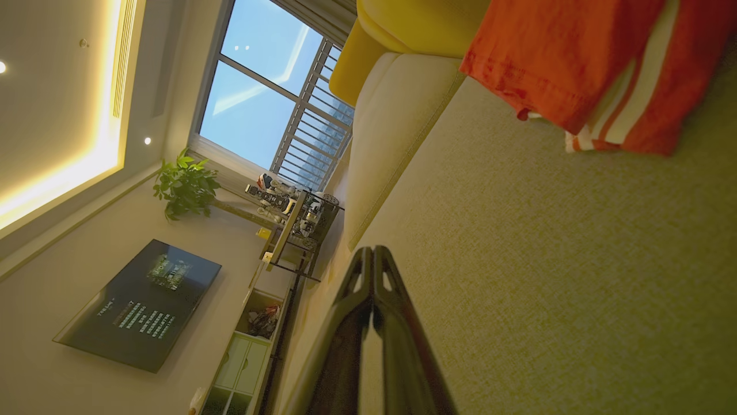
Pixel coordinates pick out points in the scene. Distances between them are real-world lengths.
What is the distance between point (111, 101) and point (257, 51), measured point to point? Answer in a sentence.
Taking depth into account, point (111, 101) and point (257, 51) are 5.6 ft apart.
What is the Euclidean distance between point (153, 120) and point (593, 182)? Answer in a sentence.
Between point (153, 120) and point (593, 182), the distance is 14.7 ft.
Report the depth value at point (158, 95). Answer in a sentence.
Looking through the camera, point (158, 95) is about 10.7 ft away.
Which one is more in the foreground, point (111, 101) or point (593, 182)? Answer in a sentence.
Between point (593, 182) and point (111, 101), the nearer to the camera turns out to be point (593, 182).
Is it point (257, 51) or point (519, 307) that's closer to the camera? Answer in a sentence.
Measured from the camera, the closer of point (257, 51) and point (519, 307) is point (519, 307).
